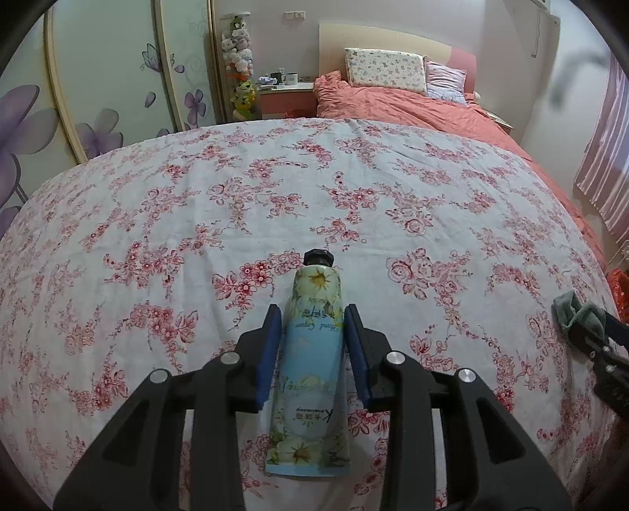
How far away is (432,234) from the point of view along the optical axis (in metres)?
0.169

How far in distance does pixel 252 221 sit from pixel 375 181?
0.380ft

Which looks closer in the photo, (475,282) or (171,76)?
(475,282)

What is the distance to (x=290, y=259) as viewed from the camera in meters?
0.153

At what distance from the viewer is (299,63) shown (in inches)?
59.99

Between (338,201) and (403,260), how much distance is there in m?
0.072

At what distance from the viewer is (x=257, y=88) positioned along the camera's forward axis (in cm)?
150.6

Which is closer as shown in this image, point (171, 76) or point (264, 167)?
point (264, 167)

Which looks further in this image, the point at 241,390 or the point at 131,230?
the point at 131,230

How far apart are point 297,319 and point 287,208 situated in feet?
0.337

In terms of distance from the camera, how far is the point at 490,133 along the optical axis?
1.119 meters

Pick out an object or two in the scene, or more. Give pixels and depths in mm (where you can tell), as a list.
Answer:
- hand cream tube [312,353]: 92 mm
- cloth [574,312]
- nightstand [286,89]: 1455 mm
- wardrobe [98,79]

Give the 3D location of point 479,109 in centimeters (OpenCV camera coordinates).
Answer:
(140.6, -126.0, 141.0)

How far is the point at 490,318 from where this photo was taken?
0.125m

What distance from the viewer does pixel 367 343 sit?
0.085 m

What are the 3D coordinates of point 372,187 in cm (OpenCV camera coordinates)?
(5.2, -6.2, 20.3)

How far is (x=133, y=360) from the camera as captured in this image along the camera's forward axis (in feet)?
0.342

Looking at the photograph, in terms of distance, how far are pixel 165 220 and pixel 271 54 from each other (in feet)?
6.841
